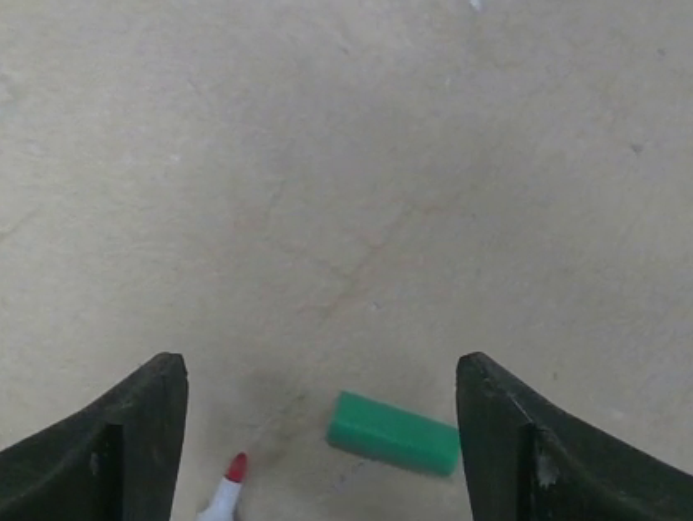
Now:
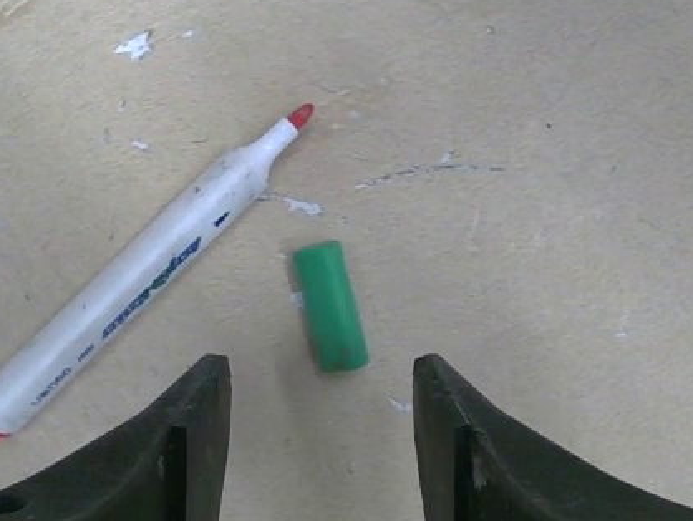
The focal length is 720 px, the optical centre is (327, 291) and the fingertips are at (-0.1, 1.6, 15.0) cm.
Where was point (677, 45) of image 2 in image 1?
[560, 232]
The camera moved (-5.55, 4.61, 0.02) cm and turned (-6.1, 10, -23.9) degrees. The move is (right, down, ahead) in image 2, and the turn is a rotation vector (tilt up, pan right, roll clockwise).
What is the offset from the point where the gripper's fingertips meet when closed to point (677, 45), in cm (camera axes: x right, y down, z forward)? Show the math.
Match in image 1: (560, 232)
Lens distortion: small
With the camera's turn undone = (560, 232) rotated by (6.1, -10, 23.9) degrees = (451, 231)
Shift in x = 451 - 677 = -226 px
Pixels from centre = 451 - 327 = 124 px
Depth = (focal length · move right - pixels from centre · move ahead) / shift = (720 · (-5.55) - 124 · 0.02) / (-226) = (-3996 - 2.48) / (-226) = -3998.48 / (-226) = 17.7 cm
Right of the camera = (x - centre x) · depth / focal length = (677 - 327) · 17.7 / 720 = 8.6 cm
Down from the camera = (y - centre y) · depth / focal length = (45 - 291) · 17.7 / 720 = -6.0 cm
From the fingertips = (right, down, depth) - fingertips = (8.6, -6.0, 17.7) - (-0.1, 1.6, 15.0) = (8.7, -7.6, 2.7) cm
Between the fingers? no
